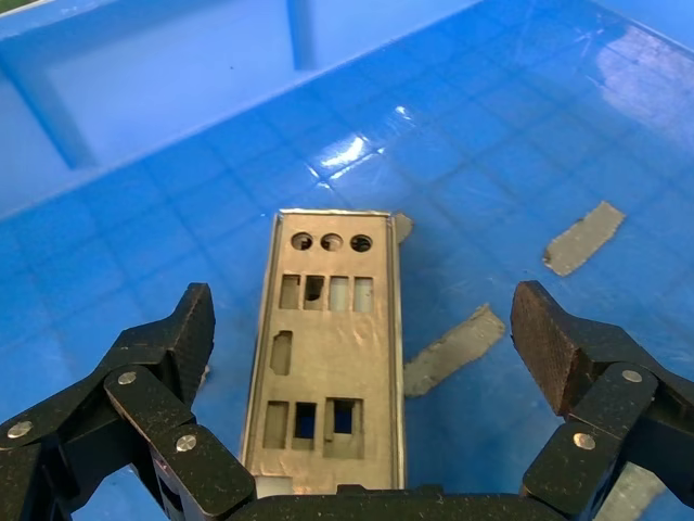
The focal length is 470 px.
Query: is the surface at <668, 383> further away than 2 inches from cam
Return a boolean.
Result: True
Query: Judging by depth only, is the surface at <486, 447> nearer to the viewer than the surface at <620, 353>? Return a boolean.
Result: False
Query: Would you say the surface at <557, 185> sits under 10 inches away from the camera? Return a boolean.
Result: True
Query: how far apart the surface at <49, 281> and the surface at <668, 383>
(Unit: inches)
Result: Approximately 7.9 inches.
